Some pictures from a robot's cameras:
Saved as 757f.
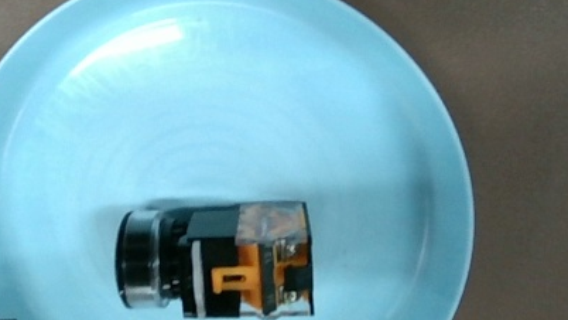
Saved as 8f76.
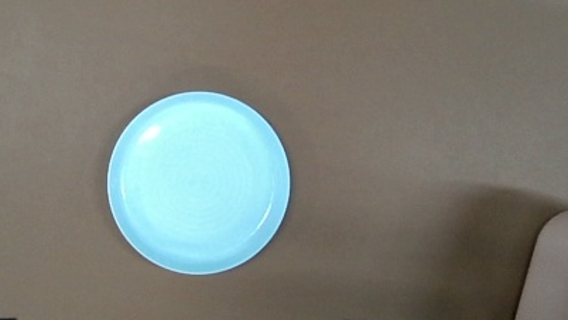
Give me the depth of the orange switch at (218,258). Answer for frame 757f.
Around 178 mm.
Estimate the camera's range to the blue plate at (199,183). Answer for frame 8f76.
It's about 572 mm away.
